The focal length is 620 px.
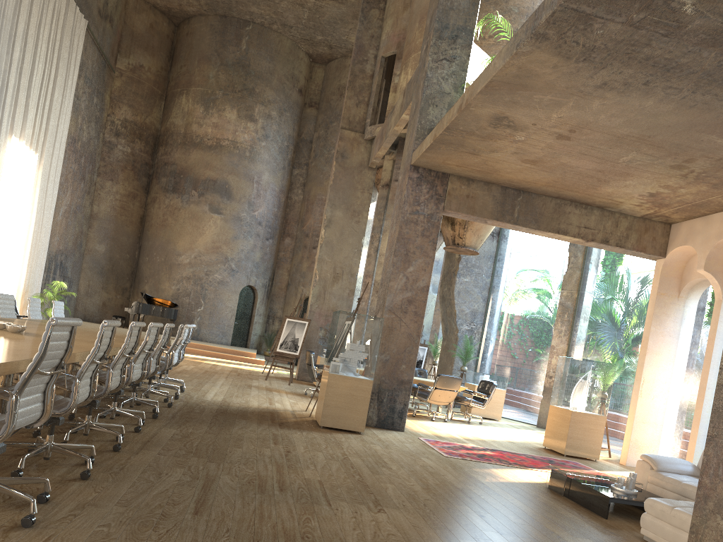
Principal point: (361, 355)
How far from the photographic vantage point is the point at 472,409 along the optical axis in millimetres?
13958

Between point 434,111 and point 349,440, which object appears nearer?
point 349,440

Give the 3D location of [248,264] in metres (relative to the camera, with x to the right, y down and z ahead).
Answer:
(-4.05, -3.26, 22.32)

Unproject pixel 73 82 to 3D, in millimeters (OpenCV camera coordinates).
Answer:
(-7888, -7479, 17012)

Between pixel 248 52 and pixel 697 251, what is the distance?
699 inches

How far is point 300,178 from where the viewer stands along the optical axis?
2393cm

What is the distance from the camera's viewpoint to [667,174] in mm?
7580

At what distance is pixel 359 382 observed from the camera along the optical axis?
8.08m

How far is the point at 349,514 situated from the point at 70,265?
1872 cm

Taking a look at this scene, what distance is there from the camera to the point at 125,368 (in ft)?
17.0

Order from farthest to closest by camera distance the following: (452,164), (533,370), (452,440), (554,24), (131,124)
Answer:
(533,370), (131,124), (452,440), (452,164), (554,24)

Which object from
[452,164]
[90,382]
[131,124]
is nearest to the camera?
[90,382]

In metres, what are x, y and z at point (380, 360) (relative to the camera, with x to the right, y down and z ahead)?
(0.28, 0.09, 9.04)

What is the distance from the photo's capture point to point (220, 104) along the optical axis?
21455 millimetres

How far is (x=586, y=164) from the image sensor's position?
7705 millimetres

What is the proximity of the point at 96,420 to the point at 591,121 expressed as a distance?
569 centimetres

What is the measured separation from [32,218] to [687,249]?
48.5ft

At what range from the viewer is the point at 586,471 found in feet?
21.4

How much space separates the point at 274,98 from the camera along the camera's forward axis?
22.1 m

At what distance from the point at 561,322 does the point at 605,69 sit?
9.30 m

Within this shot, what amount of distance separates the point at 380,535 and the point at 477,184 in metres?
6.63

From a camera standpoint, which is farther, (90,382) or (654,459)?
(654,459)
